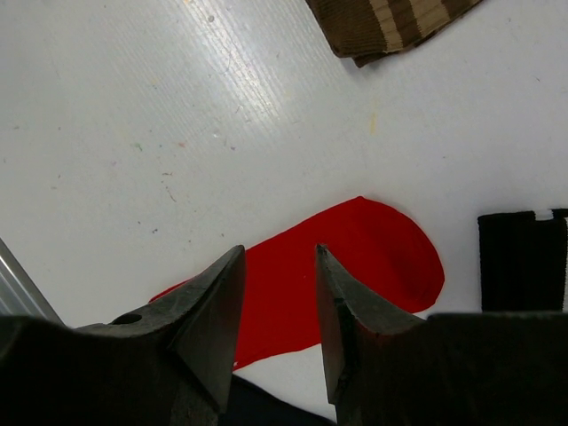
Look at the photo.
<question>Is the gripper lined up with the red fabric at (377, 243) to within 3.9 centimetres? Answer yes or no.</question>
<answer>no</answer>
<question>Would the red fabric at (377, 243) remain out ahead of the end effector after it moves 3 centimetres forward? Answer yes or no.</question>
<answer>yes</answer>
